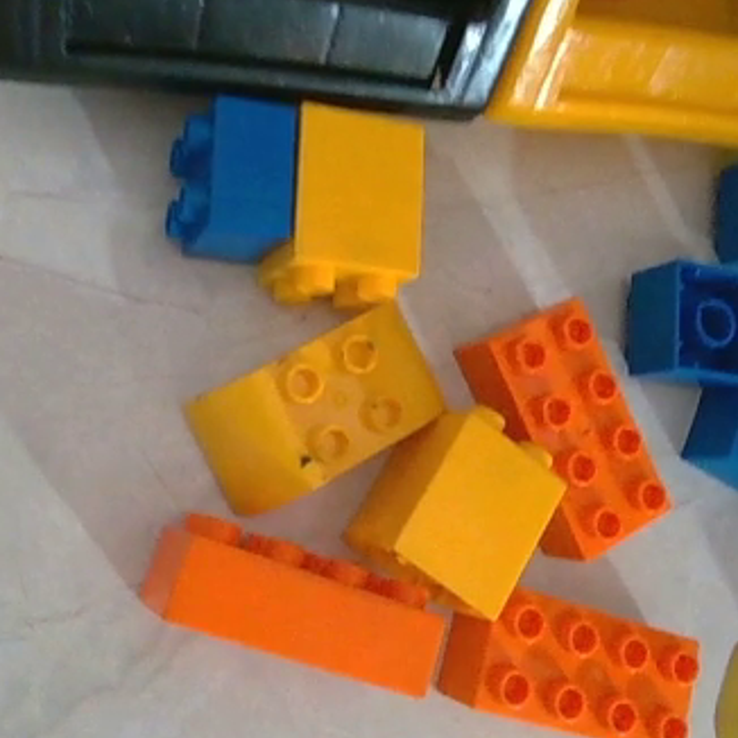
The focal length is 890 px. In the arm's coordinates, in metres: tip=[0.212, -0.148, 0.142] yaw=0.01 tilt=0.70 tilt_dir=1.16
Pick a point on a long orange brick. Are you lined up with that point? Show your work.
Long orange brick: pixel (293, 605)
Going straight down, the gripper lands at: (98, 588)
Gap right in the image ≈ 0.037 m
Gap up in the image ≈ -0.002 m
Image right, in the arm's axes = (cos(yaw), sin(yaw)) = (cos(0.01), sin(0.01)) = (1.000, 0.010)
Image up, in the arm's axes = (-sin(yaw), cos(yaw)) = (-0.010, 1.000)
Move = gap right * image right + gap up * image up = 0.037 * (1.000, 0.010) + (-0.002) * (-0.010, 1.000) = (0.037, -0.002) m
New position = tip + move = (0.212, -0.148) + (0.037, -0.002) = (0.249, -0.150) m
Distance to move = sqrt(0.037^2 + (-0.002)^2) = 0.037 m
Lined up (within 0.02 m)? 0.037 >= 0.02, so no
